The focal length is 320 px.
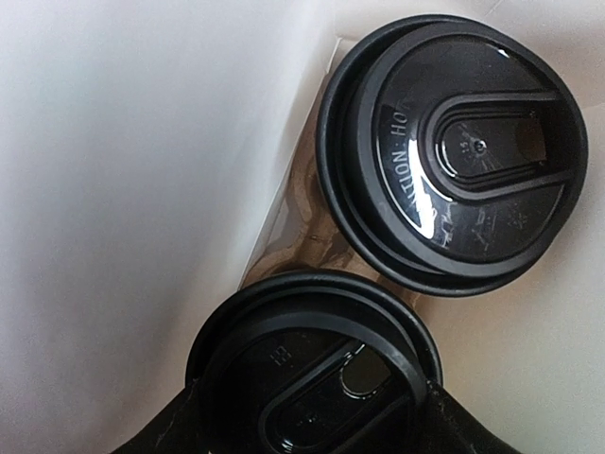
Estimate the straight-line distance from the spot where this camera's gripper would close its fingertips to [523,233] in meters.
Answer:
0.092

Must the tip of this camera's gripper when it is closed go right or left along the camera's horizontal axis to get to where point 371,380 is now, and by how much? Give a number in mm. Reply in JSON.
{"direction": "right", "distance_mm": 17}

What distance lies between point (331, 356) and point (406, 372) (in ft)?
0.070

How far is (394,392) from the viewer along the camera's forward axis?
0.078 m

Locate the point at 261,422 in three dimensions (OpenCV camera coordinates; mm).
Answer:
(-14, 55, 81)

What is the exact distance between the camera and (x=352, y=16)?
0.204 meters

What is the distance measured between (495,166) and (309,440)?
10.8 cm

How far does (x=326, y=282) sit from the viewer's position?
0.091 m

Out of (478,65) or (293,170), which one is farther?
(293,170)

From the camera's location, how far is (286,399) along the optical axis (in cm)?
8.4

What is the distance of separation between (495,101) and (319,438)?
12.3 centimetres

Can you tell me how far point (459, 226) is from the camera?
0.098 meters

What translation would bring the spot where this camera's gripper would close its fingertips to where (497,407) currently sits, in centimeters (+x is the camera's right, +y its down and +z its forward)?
(14.7, 8.2, 10.1)

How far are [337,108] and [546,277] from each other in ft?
0.659

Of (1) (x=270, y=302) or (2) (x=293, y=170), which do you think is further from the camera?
(2) (x=293, y=170)

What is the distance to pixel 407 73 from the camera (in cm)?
9.1

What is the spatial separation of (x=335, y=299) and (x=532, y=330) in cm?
19.6

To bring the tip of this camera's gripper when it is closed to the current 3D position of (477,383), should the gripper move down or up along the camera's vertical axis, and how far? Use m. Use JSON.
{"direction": "down", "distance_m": 0.058}

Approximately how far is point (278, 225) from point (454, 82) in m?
0.151

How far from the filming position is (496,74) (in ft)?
0.292

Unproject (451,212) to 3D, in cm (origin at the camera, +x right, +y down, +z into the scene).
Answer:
(4.7, -0.7, 9.8)

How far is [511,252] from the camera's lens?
0.096m

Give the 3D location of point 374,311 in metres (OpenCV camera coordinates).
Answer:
(0.019, 0.023, 0.089)

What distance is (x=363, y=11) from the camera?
0.203 meters

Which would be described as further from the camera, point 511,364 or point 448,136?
point 511,364
